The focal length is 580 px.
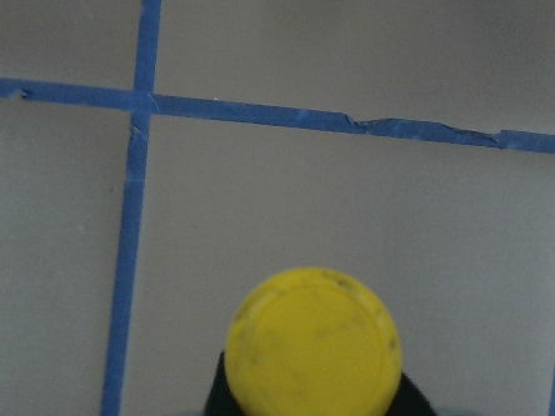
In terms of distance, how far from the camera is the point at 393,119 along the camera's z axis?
299 millimetres

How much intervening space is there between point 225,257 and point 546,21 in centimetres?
20.9

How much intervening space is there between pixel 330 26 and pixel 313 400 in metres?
0.213

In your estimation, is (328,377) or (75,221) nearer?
(328,377)

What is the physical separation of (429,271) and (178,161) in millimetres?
144

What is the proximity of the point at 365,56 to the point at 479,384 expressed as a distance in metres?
0.186

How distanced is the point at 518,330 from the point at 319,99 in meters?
0.165

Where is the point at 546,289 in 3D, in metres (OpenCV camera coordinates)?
(0.146, 0.044, 0.318)

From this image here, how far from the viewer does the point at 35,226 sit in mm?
288

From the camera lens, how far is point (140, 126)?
28.8cm

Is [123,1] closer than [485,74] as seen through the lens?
Yes

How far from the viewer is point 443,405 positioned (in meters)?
0.319

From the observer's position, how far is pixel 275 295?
0.443ft

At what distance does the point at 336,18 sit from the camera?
29.1 cm

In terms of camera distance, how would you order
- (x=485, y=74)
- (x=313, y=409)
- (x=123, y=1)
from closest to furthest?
(x=313, y=409) → (x=123, y=1) → (x=485, y=74)

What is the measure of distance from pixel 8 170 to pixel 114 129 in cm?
5.6

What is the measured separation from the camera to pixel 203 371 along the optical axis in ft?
1.002

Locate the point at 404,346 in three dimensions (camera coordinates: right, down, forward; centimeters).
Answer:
(6.7, 7.4, 31.4)

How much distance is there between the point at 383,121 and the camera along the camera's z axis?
0.299 meters

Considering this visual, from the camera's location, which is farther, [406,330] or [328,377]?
[406,330]

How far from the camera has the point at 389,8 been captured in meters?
0.292

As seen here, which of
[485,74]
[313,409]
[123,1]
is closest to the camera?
[313,409]

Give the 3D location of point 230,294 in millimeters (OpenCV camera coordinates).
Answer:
(-24, 44, 302)
